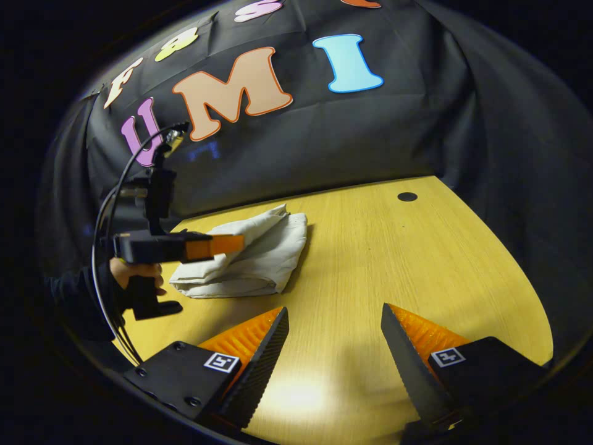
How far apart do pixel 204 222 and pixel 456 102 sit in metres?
1.054

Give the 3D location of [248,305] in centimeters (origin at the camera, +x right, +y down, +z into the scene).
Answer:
(-9.1, 16.2, 31.7)

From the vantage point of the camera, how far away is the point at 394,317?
11.0 cm

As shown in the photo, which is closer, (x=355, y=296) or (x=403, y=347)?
(x=403, y=347)

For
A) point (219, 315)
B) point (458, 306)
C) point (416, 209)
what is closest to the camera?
point (458, 306)

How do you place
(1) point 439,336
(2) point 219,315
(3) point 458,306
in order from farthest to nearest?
(2) point 219,315 > (3) point 458,306 > (1) point 439,336

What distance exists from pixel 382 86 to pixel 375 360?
70.4 cm

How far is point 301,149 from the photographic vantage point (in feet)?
1.874

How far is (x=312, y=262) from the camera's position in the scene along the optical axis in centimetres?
36.4

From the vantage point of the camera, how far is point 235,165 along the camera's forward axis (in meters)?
0.635

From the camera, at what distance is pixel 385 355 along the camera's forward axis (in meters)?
0.165

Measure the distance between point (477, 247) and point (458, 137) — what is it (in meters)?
0.473

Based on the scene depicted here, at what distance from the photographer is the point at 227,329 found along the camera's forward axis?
0.908 ft

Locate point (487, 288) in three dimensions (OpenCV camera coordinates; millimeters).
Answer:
(267, 110, 169)

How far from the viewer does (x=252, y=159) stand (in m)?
0.616

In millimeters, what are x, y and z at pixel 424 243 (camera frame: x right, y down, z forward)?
(230, 44, 303)

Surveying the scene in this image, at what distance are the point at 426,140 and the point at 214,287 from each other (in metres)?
0.726

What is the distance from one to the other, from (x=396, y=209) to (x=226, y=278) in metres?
0.419

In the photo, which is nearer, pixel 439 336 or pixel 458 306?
pixel 439 336

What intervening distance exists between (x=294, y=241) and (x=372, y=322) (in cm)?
23.7

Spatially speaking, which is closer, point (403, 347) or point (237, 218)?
point (403, 347)

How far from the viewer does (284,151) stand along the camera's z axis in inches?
23.00

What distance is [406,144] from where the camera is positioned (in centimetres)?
49.5
